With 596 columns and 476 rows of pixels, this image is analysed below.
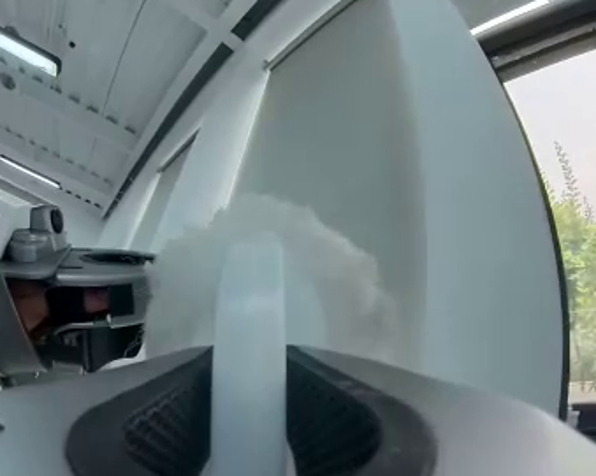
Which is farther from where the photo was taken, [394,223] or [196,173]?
[196,173]

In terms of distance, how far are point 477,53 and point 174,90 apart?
2.01 metres

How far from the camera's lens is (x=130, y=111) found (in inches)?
83.26

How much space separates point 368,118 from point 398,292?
0.41 m

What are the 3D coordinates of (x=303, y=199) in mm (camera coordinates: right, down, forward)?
(14, -96, 661)

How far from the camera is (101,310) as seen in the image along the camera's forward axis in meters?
0.14

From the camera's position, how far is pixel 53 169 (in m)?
3.07

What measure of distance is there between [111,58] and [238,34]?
1207 mm

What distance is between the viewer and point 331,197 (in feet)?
1.94

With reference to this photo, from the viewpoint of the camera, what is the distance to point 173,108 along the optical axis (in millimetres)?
1900

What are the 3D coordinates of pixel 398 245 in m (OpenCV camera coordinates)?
(0.165, 0.013, 0.434)

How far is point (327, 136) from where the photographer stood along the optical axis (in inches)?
27.19

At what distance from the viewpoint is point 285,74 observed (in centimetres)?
110.2

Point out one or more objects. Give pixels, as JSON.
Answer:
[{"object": "pale handle", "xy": [250, 345]}]

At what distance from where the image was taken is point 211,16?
113.4 cm

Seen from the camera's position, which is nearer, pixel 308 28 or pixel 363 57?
pixel 363 57

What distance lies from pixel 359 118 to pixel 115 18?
1.96 meters

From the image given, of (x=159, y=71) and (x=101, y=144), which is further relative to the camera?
(x=101, y=144)
